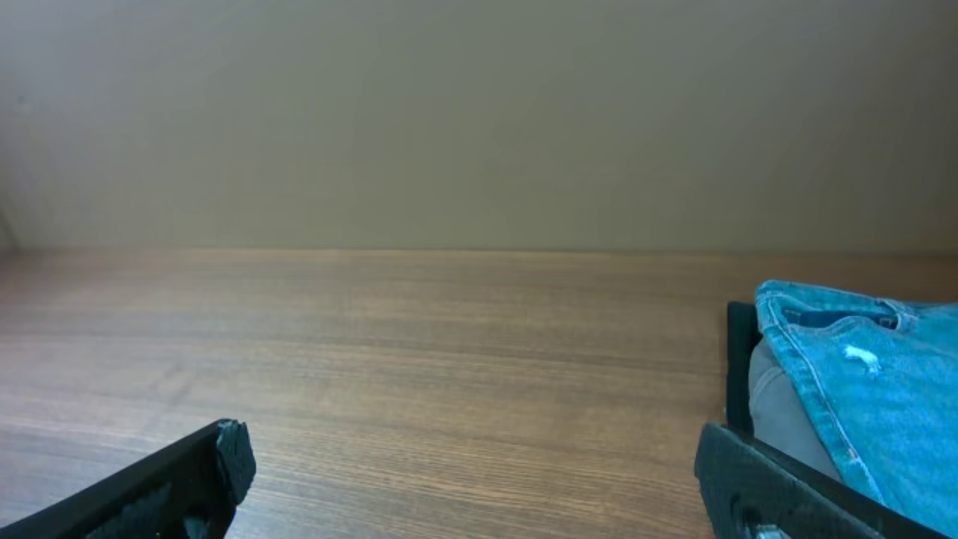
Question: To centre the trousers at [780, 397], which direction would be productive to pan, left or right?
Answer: right

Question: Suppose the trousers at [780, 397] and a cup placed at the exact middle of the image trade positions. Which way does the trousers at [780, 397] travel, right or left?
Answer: left

